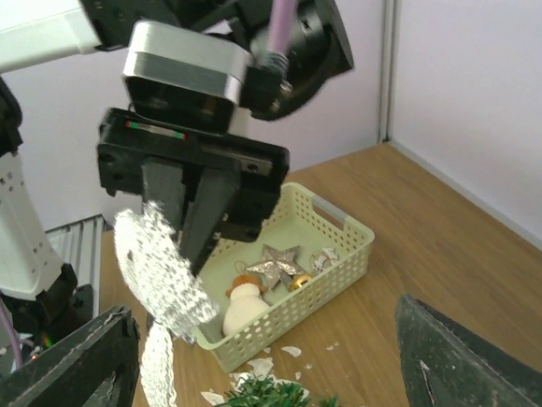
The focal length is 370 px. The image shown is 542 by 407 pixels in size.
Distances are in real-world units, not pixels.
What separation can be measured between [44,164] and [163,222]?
0.75 m

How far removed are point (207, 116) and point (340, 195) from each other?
2.117 ft

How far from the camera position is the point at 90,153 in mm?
740

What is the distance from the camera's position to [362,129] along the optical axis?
93.4 cm

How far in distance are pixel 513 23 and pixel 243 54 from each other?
1.932 ft

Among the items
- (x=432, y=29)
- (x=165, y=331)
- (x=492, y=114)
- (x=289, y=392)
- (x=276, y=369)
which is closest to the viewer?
(x=165, y=331)

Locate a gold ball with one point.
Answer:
(301, 282)

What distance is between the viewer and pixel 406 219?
2.250 feet

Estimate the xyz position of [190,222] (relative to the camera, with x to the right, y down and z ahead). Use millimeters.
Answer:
(-38, 9, 170)

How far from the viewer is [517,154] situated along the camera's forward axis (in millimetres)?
609

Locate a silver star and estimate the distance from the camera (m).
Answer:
[275,265], 0.615 m

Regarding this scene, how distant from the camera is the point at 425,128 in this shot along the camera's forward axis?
2.657ft

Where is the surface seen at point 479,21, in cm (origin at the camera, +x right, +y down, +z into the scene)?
(34.1, -29.6, 59.1)

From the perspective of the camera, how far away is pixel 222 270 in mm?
637

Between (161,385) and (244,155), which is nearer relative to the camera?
(161,385)

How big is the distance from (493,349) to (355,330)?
0.49 m

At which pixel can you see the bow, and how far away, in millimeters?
[162,282], 100 millimeters

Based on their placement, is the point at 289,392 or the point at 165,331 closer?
the point at 165,331

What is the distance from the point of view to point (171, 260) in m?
0.10

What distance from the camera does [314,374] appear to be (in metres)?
0.48
